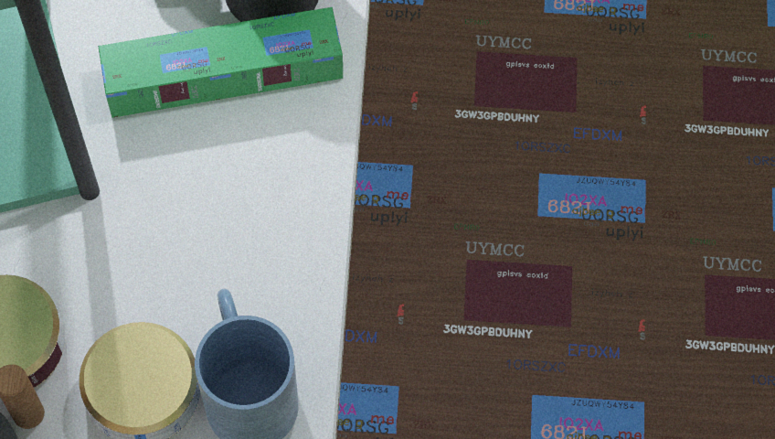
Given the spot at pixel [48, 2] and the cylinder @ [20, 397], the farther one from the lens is the spot at pixel [48, 2].
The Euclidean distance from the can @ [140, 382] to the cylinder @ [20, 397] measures 0.3 feet.
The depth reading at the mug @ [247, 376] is 4.3 feet.
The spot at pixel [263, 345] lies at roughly 4.2 feet from the camera.
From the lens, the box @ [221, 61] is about 4.5 feet away.
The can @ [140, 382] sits 4.2 feet from the camera.
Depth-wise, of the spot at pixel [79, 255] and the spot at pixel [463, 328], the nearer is the spot at pixel [79, 255].
